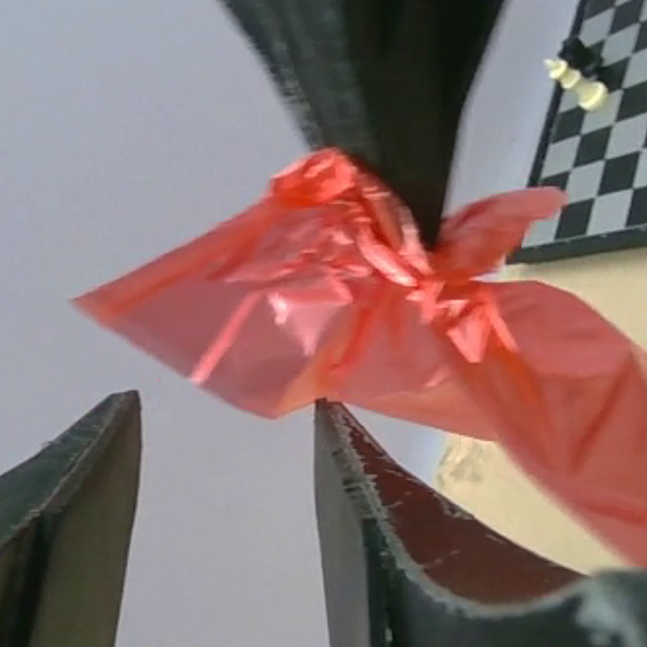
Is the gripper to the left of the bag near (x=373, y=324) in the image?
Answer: Yes.
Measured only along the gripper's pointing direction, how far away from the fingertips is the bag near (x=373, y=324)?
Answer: Approx. 0.013 meters.
